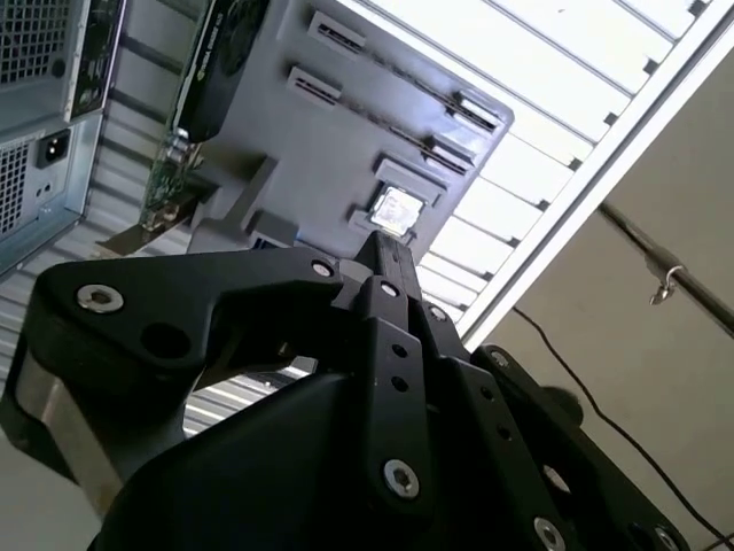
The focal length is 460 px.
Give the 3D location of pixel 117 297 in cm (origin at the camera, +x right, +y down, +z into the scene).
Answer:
(-4.0, 0.4, 7.2)

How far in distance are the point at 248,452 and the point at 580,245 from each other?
4.475ft

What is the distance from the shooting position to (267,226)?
0.35m

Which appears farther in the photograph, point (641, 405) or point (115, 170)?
point (641, 405)

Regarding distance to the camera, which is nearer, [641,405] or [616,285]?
[616,285]

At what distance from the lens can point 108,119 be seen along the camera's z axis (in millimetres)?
343

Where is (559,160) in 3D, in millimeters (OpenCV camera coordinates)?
(153, -90, 357)

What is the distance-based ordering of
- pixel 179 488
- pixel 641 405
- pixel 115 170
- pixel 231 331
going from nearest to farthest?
pixel 179 488
pixel 231 331
pixel 115 170
pixel 641 405

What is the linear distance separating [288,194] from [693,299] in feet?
1.40

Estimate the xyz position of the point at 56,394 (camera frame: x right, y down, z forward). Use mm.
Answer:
(-46, 18, 68)

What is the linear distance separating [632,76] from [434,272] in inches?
8.33

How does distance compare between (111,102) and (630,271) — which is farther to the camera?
(630,271)

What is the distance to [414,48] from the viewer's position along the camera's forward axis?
31.1cm

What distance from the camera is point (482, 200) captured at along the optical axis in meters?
0.38

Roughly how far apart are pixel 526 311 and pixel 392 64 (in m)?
1.21

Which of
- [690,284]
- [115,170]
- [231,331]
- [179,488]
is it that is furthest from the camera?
[690,284]

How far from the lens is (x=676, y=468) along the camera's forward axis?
71.67 inches

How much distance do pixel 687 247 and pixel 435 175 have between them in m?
1.27

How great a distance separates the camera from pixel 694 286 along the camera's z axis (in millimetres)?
472

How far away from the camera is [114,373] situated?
0.06 m

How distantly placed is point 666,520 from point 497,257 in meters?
0.33

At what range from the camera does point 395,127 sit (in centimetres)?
33.6

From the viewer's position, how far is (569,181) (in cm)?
36.6
